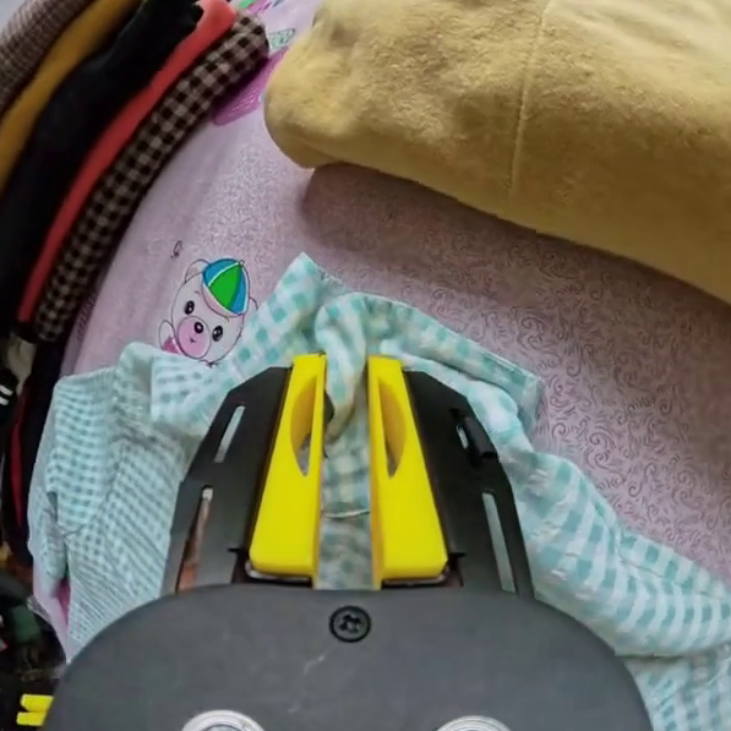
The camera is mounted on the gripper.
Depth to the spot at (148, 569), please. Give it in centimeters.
26.9 cm

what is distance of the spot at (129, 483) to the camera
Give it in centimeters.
29.8 cm

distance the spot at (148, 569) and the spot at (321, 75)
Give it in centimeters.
46.3 cm

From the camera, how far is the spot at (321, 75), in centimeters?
18.7 cm

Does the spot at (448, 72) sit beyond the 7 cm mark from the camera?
yes

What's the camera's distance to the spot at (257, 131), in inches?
13.1 in

